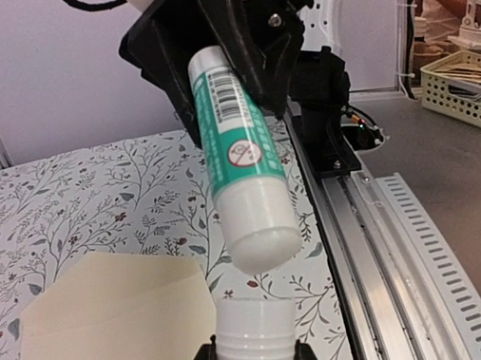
Prompt: Suppose a robot labels objects in order along a horizontal pass, and the small white cap at pixel (255, 330) gets a later label than the cream envelope. Did it start at the right or left?
Response: left

Prompt: If the cream envelope got shoved toward the small white cap at pixel (255, 330), would it move to the right from the camera's view?
Response: yes

